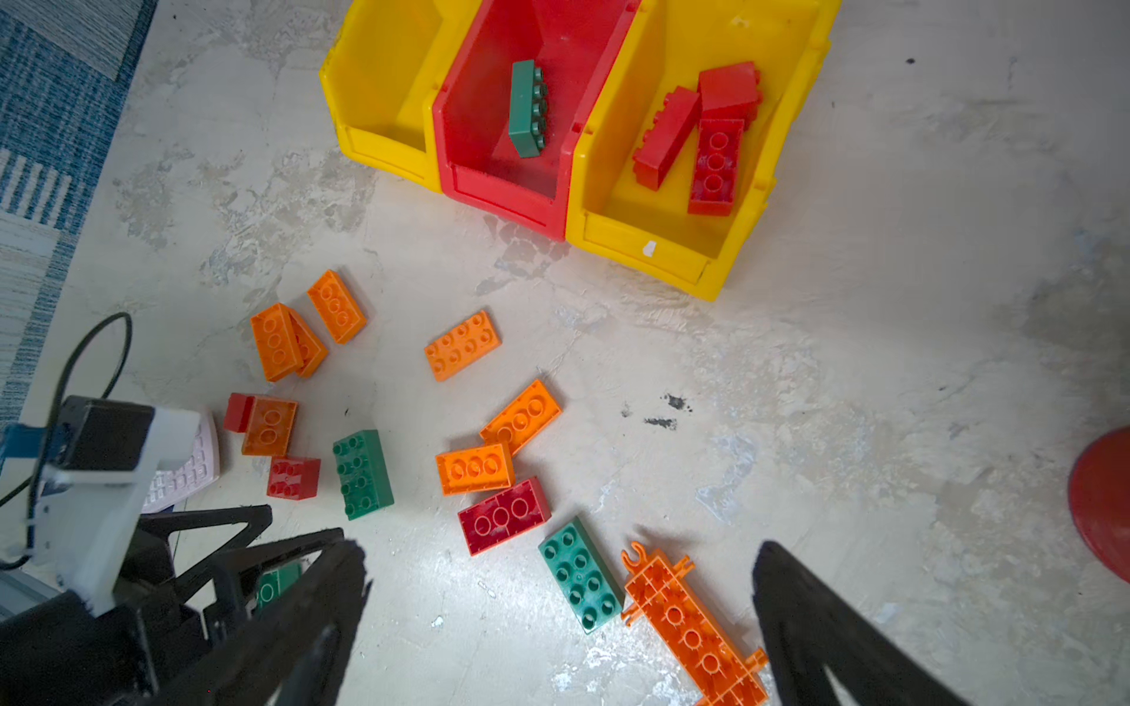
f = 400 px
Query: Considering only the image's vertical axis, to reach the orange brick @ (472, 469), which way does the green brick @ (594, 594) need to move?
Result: up
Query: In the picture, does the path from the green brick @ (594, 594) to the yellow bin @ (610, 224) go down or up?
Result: up
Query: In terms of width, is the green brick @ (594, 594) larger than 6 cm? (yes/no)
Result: no
